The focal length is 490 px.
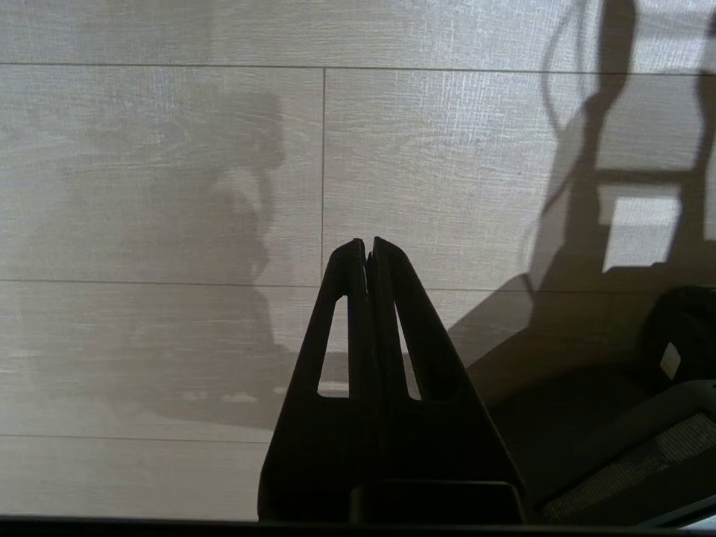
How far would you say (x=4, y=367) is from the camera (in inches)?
19.58

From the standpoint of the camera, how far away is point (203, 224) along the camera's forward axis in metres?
0.439

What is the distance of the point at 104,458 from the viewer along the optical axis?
21.61 inches

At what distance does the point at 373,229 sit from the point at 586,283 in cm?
21.1

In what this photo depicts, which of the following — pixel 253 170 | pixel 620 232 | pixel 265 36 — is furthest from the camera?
pixel 620 232

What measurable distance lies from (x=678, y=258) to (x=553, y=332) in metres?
0.129

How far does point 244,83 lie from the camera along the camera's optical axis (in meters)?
0.394

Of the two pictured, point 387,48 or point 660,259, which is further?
point 660,259

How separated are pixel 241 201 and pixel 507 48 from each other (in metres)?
0.252

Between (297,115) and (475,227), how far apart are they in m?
0.187

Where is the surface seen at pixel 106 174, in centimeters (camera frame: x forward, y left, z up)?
(41.8, 22.3, 8.4)

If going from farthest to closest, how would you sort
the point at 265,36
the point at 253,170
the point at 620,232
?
the point at 620,232 → the point at 253,170 → the point at 265,36

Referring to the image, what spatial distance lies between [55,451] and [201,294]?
288mm

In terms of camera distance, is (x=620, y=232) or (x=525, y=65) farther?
(x=620, y=232)

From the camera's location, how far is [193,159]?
41.6 cm

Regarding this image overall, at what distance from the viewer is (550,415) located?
462 millimetres

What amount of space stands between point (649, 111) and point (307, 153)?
0.928 feet

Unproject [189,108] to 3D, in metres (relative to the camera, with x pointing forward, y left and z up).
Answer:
(0.399, 0.141, 0.134)

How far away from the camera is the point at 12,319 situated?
0.474m

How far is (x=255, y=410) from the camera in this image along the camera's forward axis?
525mm

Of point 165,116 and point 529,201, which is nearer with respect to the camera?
point 165,116

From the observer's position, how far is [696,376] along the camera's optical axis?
1.357 ft

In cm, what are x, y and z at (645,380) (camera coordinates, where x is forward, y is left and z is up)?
(48.8, -27.7, -10.8)
